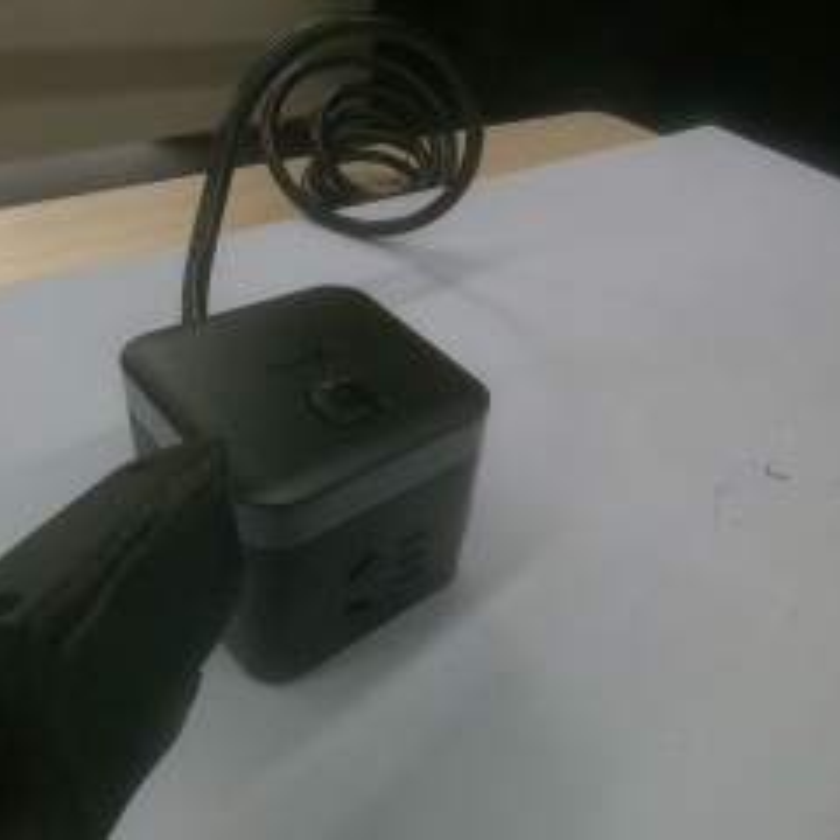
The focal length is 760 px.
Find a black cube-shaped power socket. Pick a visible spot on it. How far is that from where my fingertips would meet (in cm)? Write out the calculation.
Where the fingertips would meet: pixel (569, 471), depth ≈ 11.4 cm
Black cube-shaped power socket: pixel (341, 407), depth ≈ 15.0 cm
Forward = object depth - fingertip depth = 15.0 - 11.4 = 3.6 cm
Right of the fingertips ≈ -4.2 cm
Down from the fingertips ≈ -1.0 cm
Total distance = √(forward² + right² + down²) = √(3.6² + (-4.2)² + (-1.0)²) = 5.6 cm
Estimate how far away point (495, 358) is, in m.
0.28
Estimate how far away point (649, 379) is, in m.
0.28
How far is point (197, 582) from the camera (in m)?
0.08
